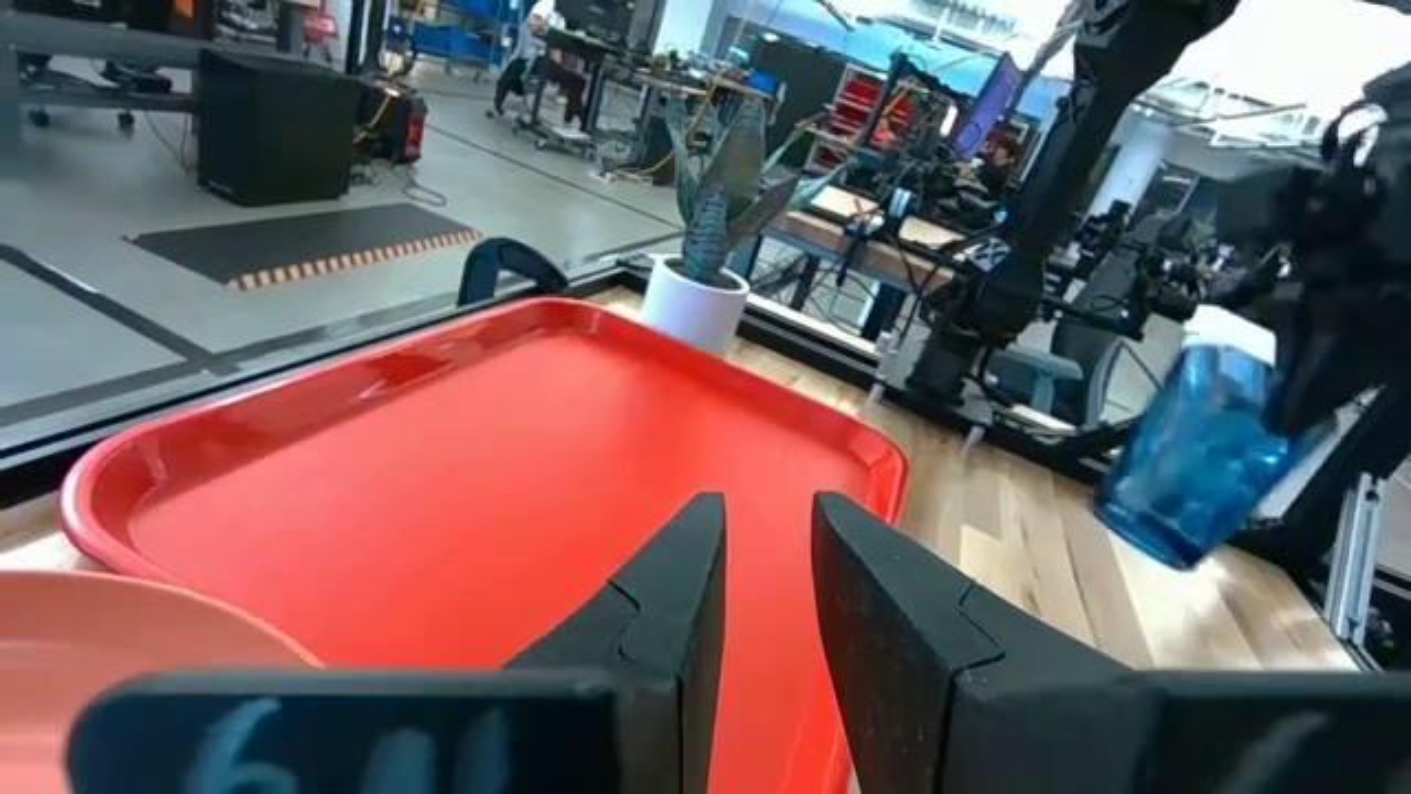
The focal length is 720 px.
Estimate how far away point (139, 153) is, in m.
3.264
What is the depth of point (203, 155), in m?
3.085
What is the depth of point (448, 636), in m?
0.307
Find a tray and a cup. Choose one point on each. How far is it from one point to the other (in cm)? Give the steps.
Tray: at (404, 499), depth ≈ 37.8 cm
Cup: at (1202, 464), depth ≈ 40.4 cm
Offset across the image ≈ 44.3 cm
Depth offset = 40.4 - 37.8 = 2.6 cm
Distance = √(offset across the image² + depth offset²) = √(44.3² + 2.6²) = 44.4 cm
